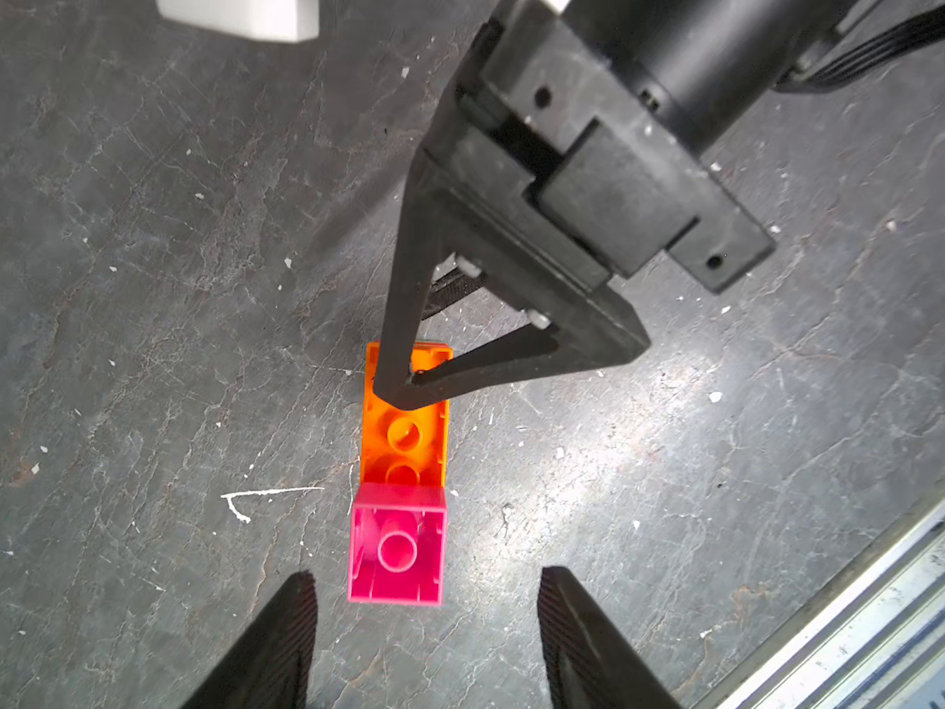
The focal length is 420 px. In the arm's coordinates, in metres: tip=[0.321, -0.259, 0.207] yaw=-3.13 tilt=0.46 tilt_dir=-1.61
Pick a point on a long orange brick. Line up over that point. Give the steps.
Long orange brick: at (404, 431)
Going straight down, the gripper lands at: (424, 522)
Gap right in the image ≈ -0.007 m
Gap up in the image ≈ 0.026 m
Image right, in the arm's axes = (cos(yaw), sin(yaw)) = (cos(-3.13), sin(-3.13)) = (-1.000, -0.012)
Image up, in the arm's axes = (-sin(yaw), cos(yaw)) = (0.012, -1.000)
Move = gap right × image right + gap up × image up = -0.007 × (-1.000, -0.012) + 0.026 × (0.012, -1.000) = (0.007, -0.026) m
Goal = tip + move = (0.321, -0.259) + (0.007, -0.026) = (0.328, -0.285) m
Distance to move = √(0.007² + (-0.026)²) = 0.027 m
Lined up already (within 0.02 m)? 0.027 ≥ 0.02, so no
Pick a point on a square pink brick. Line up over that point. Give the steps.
Square pink brick: at (396, 549)
Going straight down, the gripper lands at: (424, 522)
Gap right in the image ≈ -0.009 m
Gap up in the image ≈ -0.008 m
Image right, in the arm's axes = (cos(yaw), sin(yaw)) = (cos(-3.13), sin(-3.13)) = (-1.000, -0.012)
Image up, in the arm's axes = (-sin(yaw), cos(yaw)) = (0.012, -1.000)
Move = gap right × image right + gap up × image up = -0.009 × (-1.000, -0.012) + (-0.008) × (0.012, -1.000) = (0.009, 0.008) m
Goal = tip + move = (0.321, -0.259) + (0.009, 0.008) = (0.330, -0.251) m
Distance to move = √(0.009² + 0.008²) = 0.012 m
Lined up already (within 0.02 m)? 0.012 < 0.02, so yes
